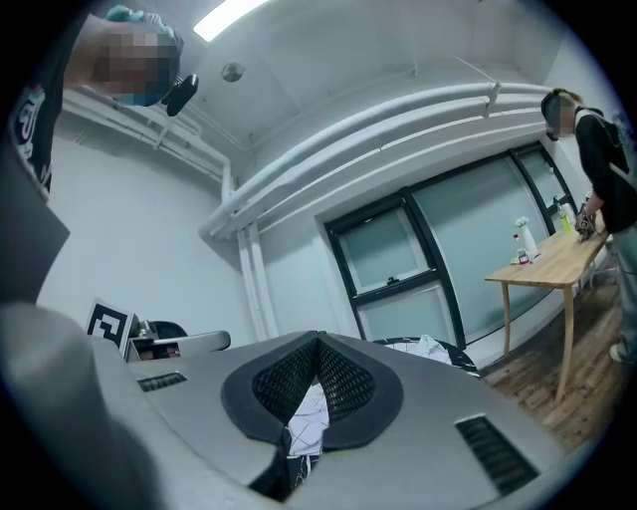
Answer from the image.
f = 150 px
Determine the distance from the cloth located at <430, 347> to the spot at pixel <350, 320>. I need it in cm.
90.5
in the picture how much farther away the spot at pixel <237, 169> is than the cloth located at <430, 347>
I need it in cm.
144.4
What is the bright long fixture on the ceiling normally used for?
Lighting the room
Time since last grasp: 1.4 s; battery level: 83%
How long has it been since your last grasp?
1.4 seconds
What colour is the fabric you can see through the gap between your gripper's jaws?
Mostly white
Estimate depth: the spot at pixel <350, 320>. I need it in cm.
123.7
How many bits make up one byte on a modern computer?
Eight bits
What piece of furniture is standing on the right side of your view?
It is a light wooden table.
